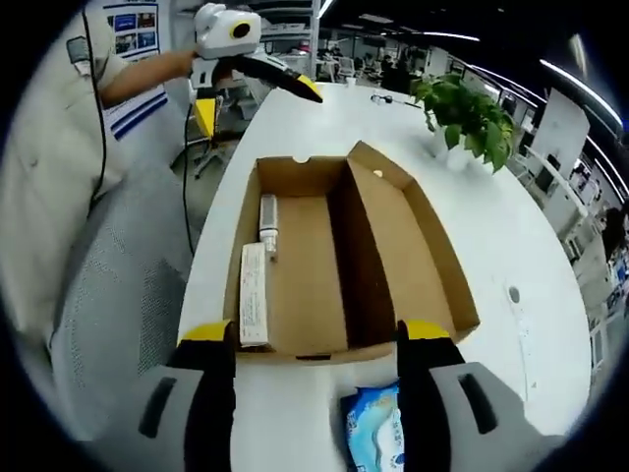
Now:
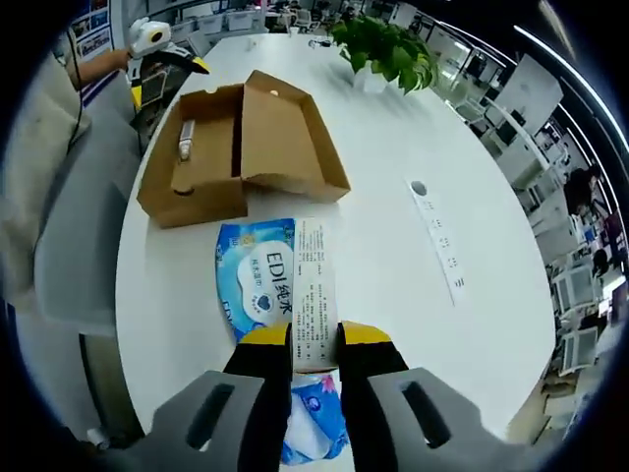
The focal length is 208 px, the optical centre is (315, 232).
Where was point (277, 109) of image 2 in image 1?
[390, 202]
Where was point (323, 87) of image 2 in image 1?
[409, 158]
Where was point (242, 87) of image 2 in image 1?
[344, 162]
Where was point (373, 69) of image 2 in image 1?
[466, 145]
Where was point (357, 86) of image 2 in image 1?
[440, 159]
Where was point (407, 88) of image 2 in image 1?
[496, 169]
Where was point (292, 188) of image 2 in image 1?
hidden
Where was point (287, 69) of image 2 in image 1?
[365, 131]
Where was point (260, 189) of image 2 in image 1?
hidden
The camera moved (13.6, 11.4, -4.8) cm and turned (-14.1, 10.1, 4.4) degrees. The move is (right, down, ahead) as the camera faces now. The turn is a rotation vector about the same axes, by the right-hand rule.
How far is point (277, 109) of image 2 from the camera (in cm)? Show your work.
Same point in image 1: (390, 202)
Lens distortion: too large to triangulate
Depth by eye ≈ 36.5 cm
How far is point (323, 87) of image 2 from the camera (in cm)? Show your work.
Same point in image 1: (409, 158)
Lens distortion: too large to triangulate
Depth by eye ≈ 54.8 cm
